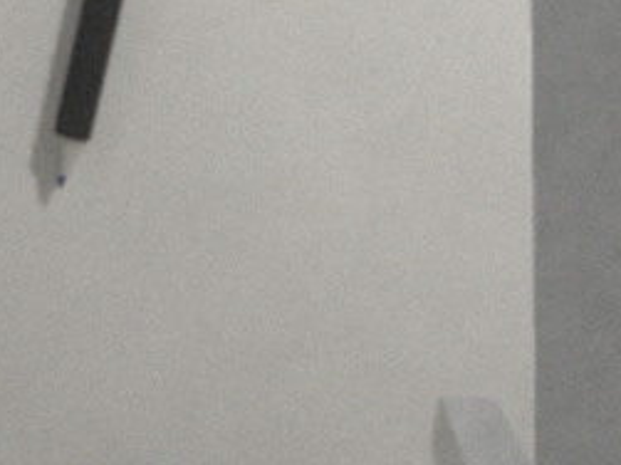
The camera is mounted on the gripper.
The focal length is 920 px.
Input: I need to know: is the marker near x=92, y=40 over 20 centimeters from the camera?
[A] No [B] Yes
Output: [B] Yes
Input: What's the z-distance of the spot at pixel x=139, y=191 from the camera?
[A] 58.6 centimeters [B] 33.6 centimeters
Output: [B] 33.6 centimeters
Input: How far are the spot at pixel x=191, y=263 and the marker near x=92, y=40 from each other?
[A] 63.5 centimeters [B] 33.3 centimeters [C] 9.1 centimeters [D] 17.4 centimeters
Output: [C] 9.1 centimeters
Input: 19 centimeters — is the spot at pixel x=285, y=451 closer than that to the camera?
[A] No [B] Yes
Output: [A] No
